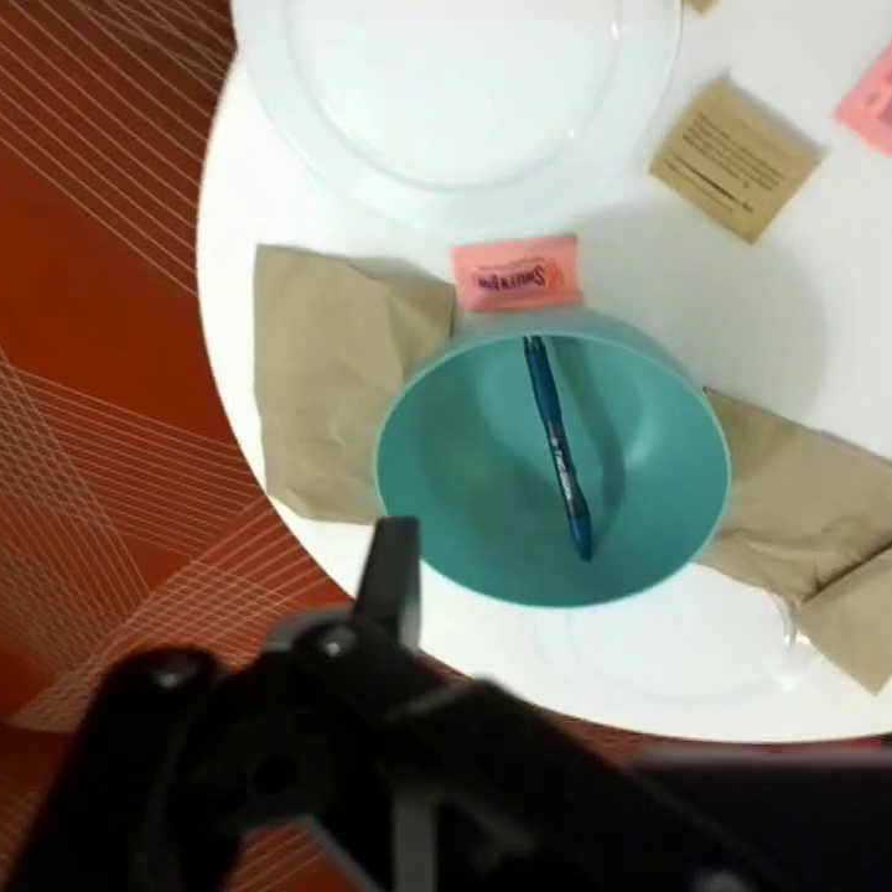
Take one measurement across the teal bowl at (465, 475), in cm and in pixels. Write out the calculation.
True size ≈ 16.3 cm
Opposite edges: (446, 351), (663, 578)
Apparent size = √((663 − 446)² + (578 − 351)²) = 314 px
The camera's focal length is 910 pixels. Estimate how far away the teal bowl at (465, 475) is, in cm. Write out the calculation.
Distance from the camera = focal length × true size ÷ apparent size = 910 × 16.3 ÷ 314 = 47.2 cm
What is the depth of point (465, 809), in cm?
8.6
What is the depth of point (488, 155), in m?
0.412
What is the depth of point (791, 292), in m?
0.438
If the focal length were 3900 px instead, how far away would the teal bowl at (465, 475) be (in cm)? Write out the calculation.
Distance from the camera = focal length × true size ÷ apparent size = 3900 × 16.3 ÷ 314 = 202.5 cm
